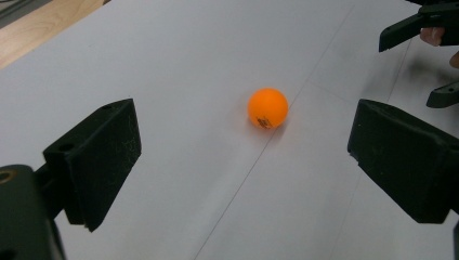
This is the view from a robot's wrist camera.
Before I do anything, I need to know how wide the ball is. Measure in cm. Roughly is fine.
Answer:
~4 cm
